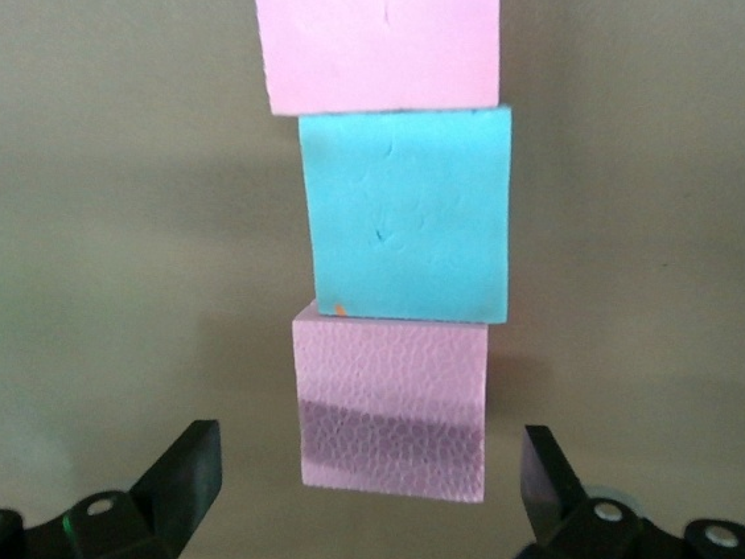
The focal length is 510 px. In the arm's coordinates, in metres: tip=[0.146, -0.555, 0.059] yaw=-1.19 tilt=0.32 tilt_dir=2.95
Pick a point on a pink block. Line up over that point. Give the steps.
Pink block: at (390, 390)
Going straight down, the gripper lands at: (372, 449)
Error right in the image ≈ 0.006 m
Error up in the image ≈ 0.022 m
Image right, in the arm's axes = (cos(yaw), sin(yaw)) = (cos(-1.19), sin(-1.19)) = (0.372, -0.928)
Image up, in the arm's axes = (-sin(yaw), cos(yaw)) = (0.928, 0.372)
Move = error right · image right + error up · image up = 0.006 · (0.372, -0.928) + 0.022 · (0.928, 0.372) = (0.023, 0.003) m
Goal = tip + move = (0.146, -0.555) + (0.023, 0.003) = (0.169, -0.552) m
Length of the move = √(0.023² + 0.003²) = 0.023 m
Lined up to begin with (within 0.02 m)? 0.023 ≥ 0.02, so no
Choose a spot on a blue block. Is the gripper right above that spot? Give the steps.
Blue block: at (407, 188)
Going straight down, the gripper lands at: (372, 449)
Error right in the image ≈ 0.012 m
Error up in the image ≈ 0.084 m
Image right, in the arm's axes = (cos(yaw), sin(yaw)) = (cos(-1.19), sin(-1.19)) = (0.372, -0.928)
Image up, in the arm's axes = (-sin(yaw), cos(yaw)) = (0.928, 0.372)
Move = error right · image right + error up · image up = 0.012 · (0.372, -0.928) + 0.084 · (0.928, 0.372) = (0.082, 0.020) m
Goal = tip + move = (0.146, -0.555) + (0.082, 0.020) = (0.228, -0.535) m
Length of the move = √(0.082² + 0.020²) = 0.084 m
Lined up (within 0.02 m)? 0.084 ≥ 0.02, so no
